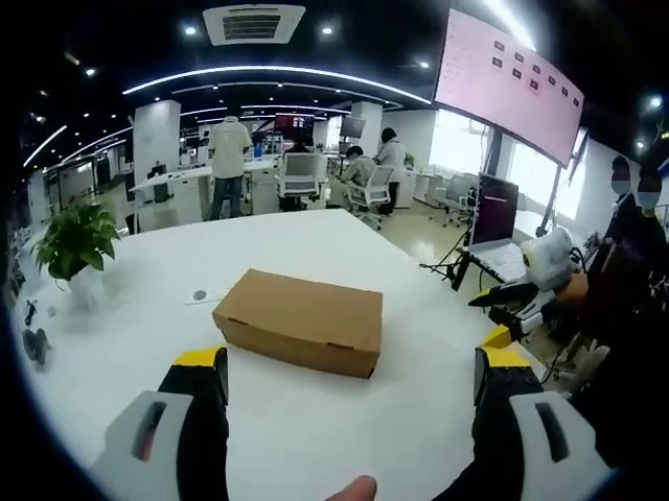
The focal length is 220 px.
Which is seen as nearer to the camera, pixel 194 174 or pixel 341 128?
pixel 194 174

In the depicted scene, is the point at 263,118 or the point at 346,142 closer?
the point at 346,142

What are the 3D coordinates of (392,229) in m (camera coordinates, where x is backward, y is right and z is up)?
(-3.174, 0.658, 0.370)

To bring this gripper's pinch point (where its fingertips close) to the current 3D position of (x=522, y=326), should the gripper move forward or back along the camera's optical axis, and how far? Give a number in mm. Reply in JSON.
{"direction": "forward", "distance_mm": 78}

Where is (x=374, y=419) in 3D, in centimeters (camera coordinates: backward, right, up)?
(-28.0, 4.4, -26.5)

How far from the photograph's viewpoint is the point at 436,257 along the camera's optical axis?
2.508 meters

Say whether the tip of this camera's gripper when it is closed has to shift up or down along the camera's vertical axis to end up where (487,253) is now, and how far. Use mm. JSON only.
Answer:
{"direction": "up", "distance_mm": 55}

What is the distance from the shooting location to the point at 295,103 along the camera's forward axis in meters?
5.714

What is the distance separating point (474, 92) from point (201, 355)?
0.761 meters

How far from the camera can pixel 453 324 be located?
1.609ft

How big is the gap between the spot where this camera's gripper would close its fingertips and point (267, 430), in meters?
0.275

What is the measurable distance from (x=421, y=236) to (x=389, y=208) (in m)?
0.862

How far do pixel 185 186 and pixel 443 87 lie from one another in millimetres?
3196

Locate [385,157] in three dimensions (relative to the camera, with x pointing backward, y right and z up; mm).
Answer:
(-3040, 563, 1453)

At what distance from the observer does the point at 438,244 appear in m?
2.836

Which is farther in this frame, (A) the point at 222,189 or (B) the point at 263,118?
(B) the point at 263,118

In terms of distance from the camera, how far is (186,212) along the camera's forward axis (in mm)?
2510

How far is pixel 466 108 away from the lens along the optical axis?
459 millimetres

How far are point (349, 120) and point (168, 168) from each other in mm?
4437

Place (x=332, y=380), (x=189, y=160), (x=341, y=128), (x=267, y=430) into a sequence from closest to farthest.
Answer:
(x=267, y=430)
(x=332, y=380)
(x=341, y=128)
(x=189, y=160)

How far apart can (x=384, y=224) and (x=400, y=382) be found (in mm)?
3042

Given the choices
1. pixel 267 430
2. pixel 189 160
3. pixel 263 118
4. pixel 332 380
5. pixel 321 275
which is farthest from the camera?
pixel 263 118

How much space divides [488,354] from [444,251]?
2857mm

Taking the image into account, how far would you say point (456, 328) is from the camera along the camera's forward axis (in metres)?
0.477

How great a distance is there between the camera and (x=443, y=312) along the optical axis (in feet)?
1.727

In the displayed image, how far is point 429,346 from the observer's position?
427 mm

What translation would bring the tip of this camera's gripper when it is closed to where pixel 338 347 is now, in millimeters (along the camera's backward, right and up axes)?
(-186, -11, -89)
